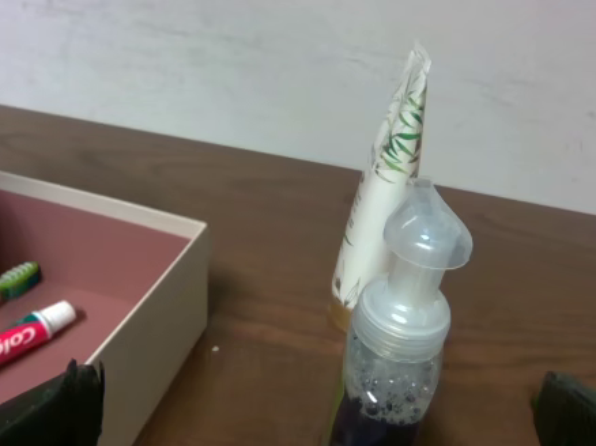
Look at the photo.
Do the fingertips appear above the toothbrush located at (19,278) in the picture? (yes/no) no
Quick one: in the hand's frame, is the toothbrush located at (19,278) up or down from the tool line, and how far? 81 mm down
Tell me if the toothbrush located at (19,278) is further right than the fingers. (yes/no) no
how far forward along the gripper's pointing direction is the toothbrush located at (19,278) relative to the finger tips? 200 mm
